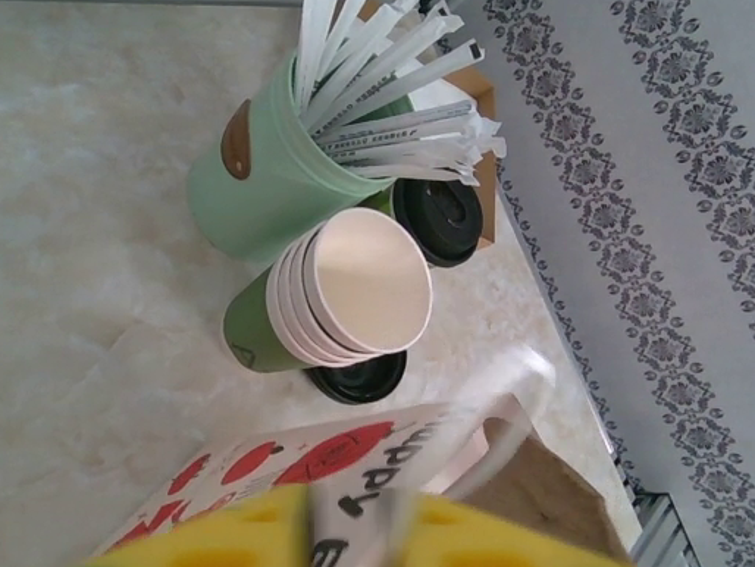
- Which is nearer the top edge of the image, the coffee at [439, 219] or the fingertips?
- The coffee at [439, 219] is nearer the top of the image than the fingertips.
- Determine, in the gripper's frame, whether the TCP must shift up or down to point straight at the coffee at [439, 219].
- In the gripper frame, the vertical direction toward the coffee at [439, 219] is down.
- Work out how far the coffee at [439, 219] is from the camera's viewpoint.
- The camera is 44.2 cm from the coffee at [439, 219].
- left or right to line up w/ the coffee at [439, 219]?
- That's right.
